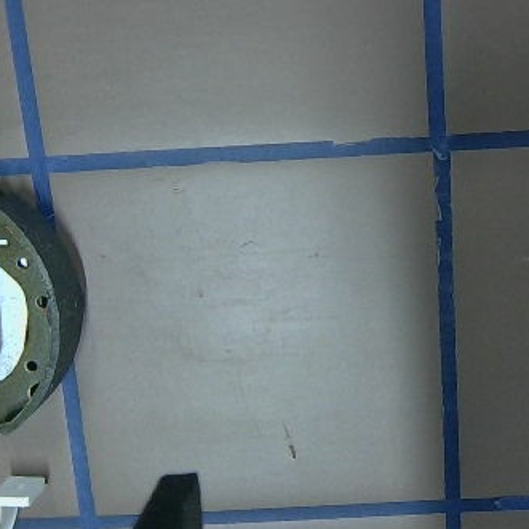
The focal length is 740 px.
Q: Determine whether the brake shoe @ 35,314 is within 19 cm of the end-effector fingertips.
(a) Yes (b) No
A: b
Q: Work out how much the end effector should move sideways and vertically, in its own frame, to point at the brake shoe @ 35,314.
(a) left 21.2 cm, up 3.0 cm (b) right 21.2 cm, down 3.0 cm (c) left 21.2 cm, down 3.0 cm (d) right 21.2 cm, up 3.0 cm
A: c
